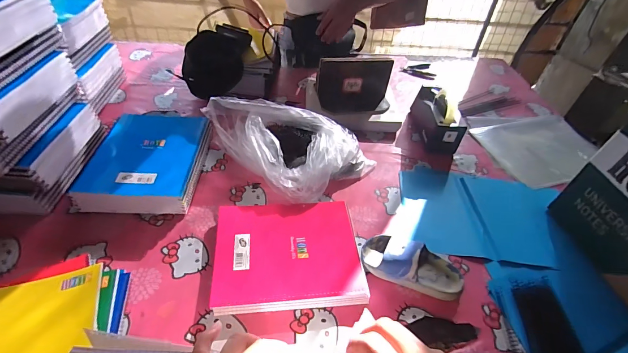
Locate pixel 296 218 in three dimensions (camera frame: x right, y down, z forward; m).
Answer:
(-0.034, 0.081, 0.622)

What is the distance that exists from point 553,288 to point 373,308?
0.333 m

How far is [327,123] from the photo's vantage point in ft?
2.402

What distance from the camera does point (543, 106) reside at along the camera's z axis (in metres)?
1.020

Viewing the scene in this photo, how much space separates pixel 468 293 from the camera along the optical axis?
0.566 metres

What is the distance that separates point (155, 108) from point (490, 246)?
89.3cm

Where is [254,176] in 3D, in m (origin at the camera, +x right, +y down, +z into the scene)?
(-0.133, 0.001, 0.724)

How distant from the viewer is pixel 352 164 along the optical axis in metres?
0.746

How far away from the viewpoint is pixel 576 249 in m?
0.638

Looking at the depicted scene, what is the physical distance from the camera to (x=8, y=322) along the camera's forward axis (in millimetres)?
453

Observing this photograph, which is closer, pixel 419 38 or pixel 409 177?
pixel 409 177

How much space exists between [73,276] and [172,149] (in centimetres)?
29.4

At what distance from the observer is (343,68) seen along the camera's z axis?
0.879m

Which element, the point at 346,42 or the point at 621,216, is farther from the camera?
the point at 346,42

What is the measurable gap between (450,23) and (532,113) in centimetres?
97.5

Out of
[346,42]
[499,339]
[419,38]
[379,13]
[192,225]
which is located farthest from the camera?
[419,38]

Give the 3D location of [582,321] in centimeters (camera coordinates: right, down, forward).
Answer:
(45.8, 24.7, 55.0)

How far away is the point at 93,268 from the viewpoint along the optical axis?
51.7 cm

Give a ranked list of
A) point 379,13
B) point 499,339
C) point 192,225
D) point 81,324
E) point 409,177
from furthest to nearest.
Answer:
point 379,13 > point 409,177 > point 192,225 > point 499,339 > point 81,324

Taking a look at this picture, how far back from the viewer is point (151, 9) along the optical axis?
2.054 meters

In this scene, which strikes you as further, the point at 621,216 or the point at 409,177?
the point at 409,177

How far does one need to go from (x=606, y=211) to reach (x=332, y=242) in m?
0.503

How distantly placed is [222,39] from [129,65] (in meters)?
0.379
